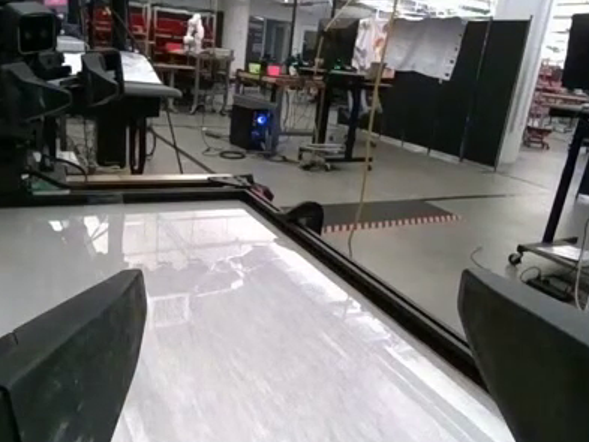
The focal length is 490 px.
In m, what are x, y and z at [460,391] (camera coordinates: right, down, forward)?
(0.132, 0.137, 0.400)

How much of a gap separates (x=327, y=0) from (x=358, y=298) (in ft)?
19.033

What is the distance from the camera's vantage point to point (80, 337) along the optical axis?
0.073 metres

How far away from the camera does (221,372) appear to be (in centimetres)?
37.6

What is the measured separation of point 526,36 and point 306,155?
286.0 cm

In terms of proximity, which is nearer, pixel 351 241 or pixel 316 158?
pixel 351 241

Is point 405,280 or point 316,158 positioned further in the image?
point 316,158

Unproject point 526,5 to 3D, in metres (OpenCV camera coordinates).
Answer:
(2.524, -2.361, 5.420)

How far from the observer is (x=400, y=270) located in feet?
9.994

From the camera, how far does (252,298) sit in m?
0.497

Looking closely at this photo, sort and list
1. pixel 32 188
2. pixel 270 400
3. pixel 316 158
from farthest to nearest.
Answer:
pixel 316 158
pixel 32 188
pixel 270 400

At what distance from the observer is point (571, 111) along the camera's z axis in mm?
3002

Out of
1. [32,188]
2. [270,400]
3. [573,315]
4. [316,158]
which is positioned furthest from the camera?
[316,158]

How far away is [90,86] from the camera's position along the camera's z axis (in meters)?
0.553

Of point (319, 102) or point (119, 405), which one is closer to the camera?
point (119, 405)

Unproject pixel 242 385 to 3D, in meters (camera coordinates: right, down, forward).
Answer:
(-0.040, 0.124, 0.365)

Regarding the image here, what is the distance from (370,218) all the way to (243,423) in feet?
12.146

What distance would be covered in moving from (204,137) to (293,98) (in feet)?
4.012

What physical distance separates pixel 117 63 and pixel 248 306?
354 millimetres

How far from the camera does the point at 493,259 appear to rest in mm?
3414

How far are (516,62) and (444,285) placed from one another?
403.5 cm

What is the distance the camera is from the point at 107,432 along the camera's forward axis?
0.085 metres

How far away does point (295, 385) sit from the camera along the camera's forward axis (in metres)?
0.375
